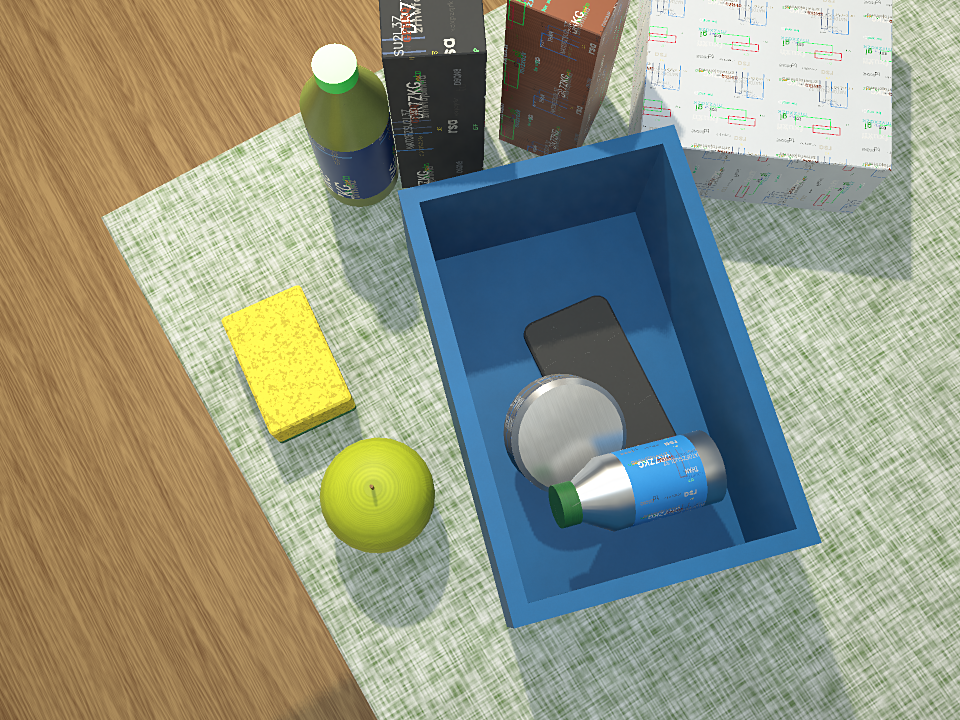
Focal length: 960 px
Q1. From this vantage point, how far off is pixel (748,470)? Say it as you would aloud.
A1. twenty-six inches

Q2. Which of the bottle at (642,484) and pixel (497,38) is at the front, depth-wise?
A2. the bottle at (642,484)

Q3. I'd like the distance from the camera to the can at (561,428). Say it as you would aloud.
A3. twenty-seven inches

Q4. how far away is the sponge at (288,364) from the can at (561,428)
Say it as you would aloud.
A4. eight inches

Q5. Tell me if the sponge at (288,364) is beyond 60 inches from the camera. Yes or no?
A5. no

